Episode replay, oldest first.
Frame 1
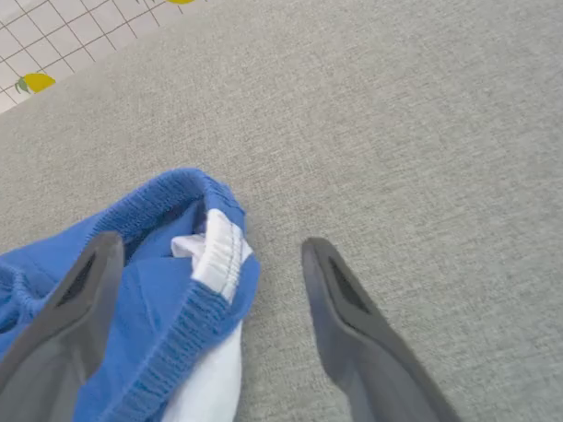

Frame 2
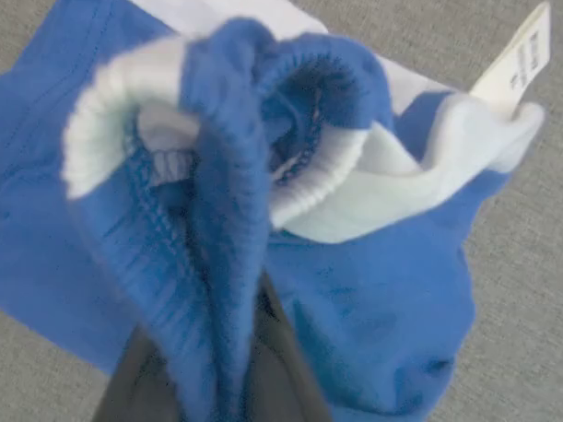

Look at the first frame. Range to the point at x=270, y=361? 0.158m
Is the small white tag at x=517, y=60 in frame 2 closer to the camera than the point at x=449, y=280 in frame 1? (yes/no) no
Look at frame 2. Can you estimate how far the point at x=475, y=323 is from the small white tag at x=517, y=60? 0.100m
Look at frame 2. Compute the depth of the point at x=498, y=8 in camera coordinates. 0.188m
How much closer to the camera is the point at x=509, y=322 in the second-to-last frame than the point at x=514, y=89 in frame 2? 0.039m
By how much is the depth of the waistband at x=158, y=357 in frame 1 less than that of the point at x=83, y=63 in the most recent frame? 0.028m
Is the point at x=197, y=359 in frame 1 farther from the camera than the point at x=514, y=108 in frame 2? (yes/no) no
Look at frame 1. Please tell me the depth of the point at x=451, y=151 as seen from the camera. 0.186m
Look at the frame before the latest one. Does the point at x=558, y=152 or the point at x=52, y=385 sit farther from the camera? the point at x=558, y=152
